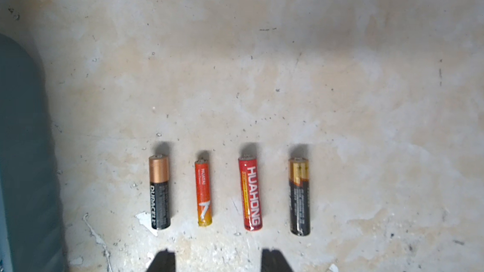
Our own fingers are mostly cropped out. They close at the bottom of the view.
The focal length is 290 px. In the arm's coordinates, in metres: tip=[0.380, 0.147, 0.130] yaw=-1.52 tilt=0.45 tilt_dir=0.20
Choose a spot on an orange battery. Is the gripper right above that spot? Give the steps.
Orange battery: pixel (201, 167)
Going straight down, the gripper lands at: (221, 176)
Gap right in the image ≈ -0.015 m
Gap up in the image ≈ 0.008 m
Image right, in the arm's axes = (cos(yaw), sin(yaw)) = (cos(-1.52), sin(-1.52)) = (0.051, -0.999)
Image up, in the arm's axes = (-sin(yaw), cos(yaw)) = (0.999, 0.051)
Move = gap right * image right + gap up * image up = -0.015 * (0.051, -0.999) + 0.008 * (0.999, 0.051) = (0.007, 0.015) m
Goal = tip + move = (0.380, 0.147) + (0.007, 0.015) = (0.387, 0.162) m
Length of the move = sqrt(0.007^2 + 0.015^2) = 0.017 m
Lined up (within 0.02 m)? 0.017 < 0.02, so yes
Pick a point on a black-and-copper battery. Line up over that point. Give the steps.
Black-and-copper battery: pixel (297, 165)
Going straight down, the gripper lands at: (221, 176)
Gap right in the image ≈ 0.052 m
Gap up in the image ≈ 0.011 m
Image right, in the arm's axes = (cos(yaw), sin(yaw)) = (cos(-1.52), sin(-1.52)) = (0.051, -0.999)
Image up, in the arm's axes = (-sin(yaw), cos(yaw)) = (0.999, 0.051)
Move = gap right * image right + gap up * image up = 0.052 * (0.051, -0.999) + 0.011 * (0.999, 0.051) = (0.014, -0.051) m
Goal = tip + move = (0.380, 0.147) + (0.014, -0.051) = (0.394, 0.096) m
Length of the move = sqrt(0.014^2 + (-0.051)^2) = 0.053 m
Lined up before the move (within 0.02 m)? 0.053 >= 0.02, so no
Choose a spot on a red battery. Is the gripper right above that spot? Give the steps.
Red battery: pixel (252, 217)
Going straight down, the gripper lands at: (221, 176)
Gap right in the image ≈ 0.021 m
Gap up in the image ≈ -0.023 m
Image right, in the arm's axes = (cos(yaw), sin(yaw)) = (cos(-1.52), sin(-1.52)) = (0.051, -0.999)
Image up, in the arm's axes = (-sin(yaw), cos(yaw)) = (0.999, 0.051)
Move = gap right * image right + gap up * image up = 0.021 * (0.051, -0.999) + (-0.023) * (0.999, 0.051) = (-0.022, -0.022) m
Goal = tip + move = (0.380, 0.147) + (-0.022, -0.022) = (0.358, 0.125) m
Length of the move = sqrt((-0.022)^2 + (-0.022)^2) = 0.031 m
Lined up (within 0.02 m)? 0.031 >= 0.02, so no
